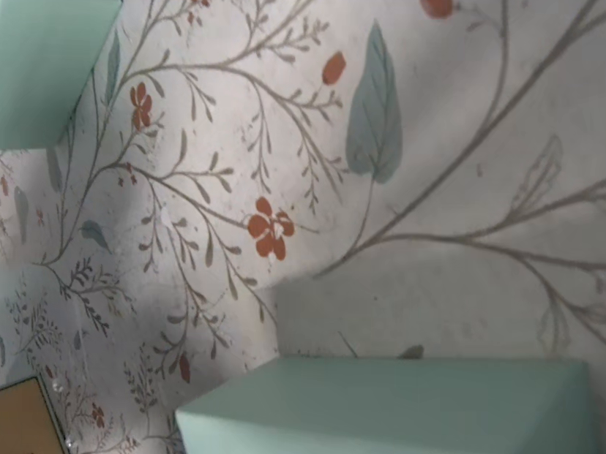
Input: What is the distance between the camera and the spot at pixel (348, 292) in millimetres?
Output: 132 mm
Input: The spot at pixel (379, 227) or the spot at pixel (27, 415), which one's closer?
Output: the spot at pixel (379, 227)
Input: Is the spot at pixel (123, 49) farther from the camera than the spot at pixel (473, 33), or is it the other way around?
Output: the spot at pixel (123, 49)
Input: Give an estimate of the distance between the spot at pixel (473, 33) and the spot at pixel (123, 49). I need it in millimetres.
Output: 141 mm
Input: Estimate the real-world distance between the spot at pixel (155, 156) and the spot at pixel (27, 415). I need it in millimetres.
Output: 211 mm
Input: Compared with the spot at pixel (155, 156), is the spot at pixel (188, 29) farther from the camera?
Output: no
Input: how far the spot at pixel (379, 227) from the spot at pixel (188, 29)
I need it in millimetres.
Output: 90 mm
